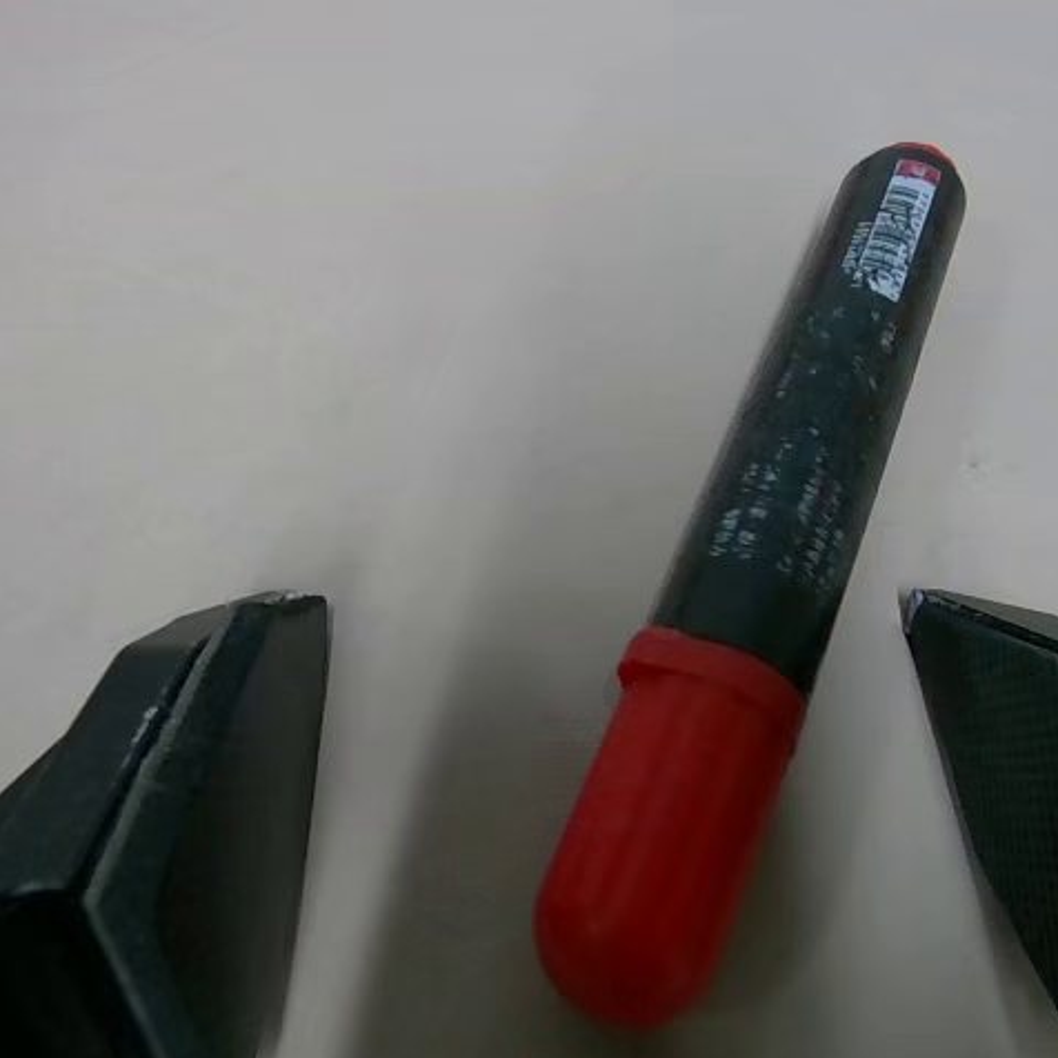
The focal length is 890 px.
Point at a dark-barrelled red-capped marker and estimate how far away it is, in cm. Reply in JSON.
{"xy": [652, 865], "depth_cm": 7.4}
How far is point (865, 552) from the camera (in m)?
0.106
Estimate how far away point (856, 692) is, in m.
0.098
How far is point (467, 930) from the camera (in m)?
0.087
